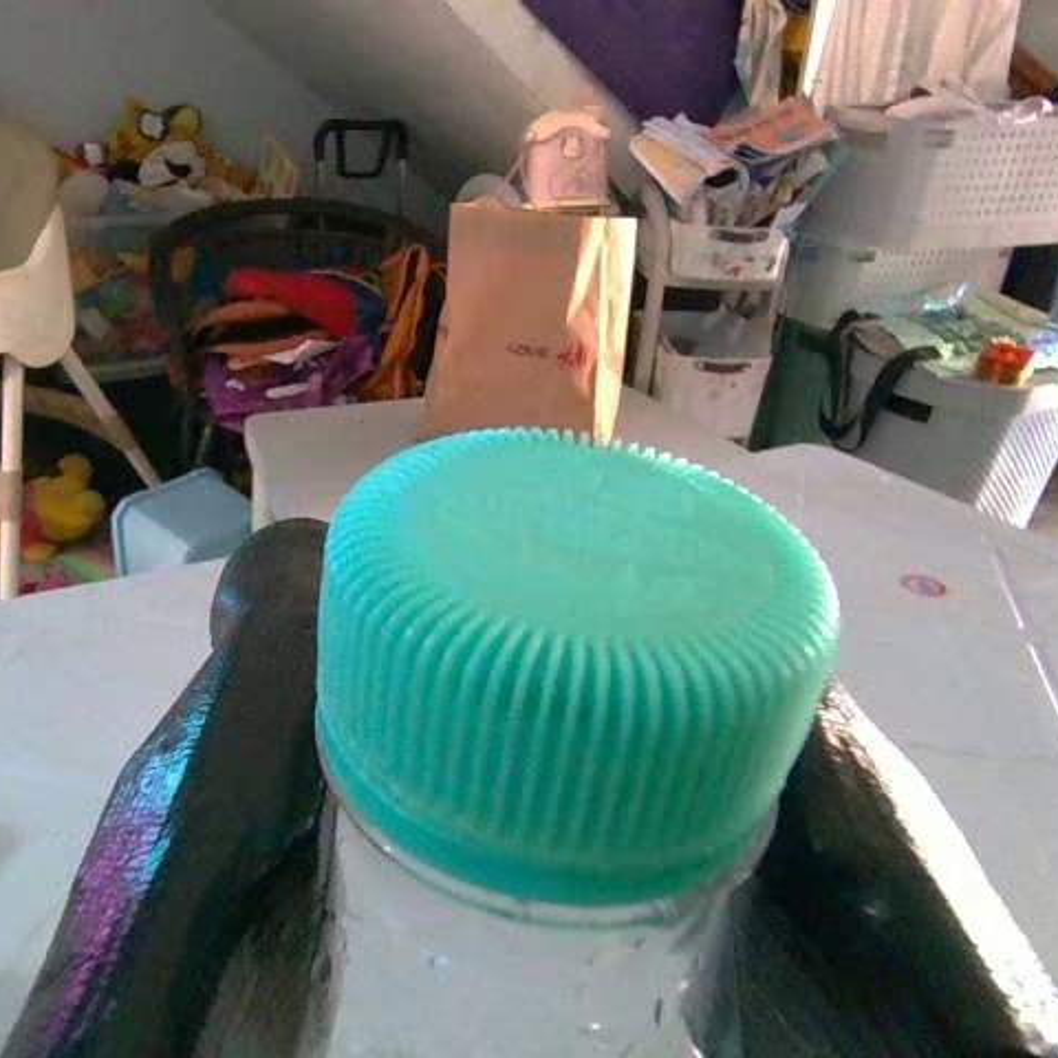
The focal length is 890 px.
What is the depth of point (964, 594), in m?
0.48
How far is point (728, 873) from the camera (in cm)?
6.3
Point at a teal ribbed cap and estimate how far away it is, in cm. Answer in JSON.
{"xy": [536, 596], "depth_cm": 5.8}
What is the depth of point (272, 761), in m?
0.06
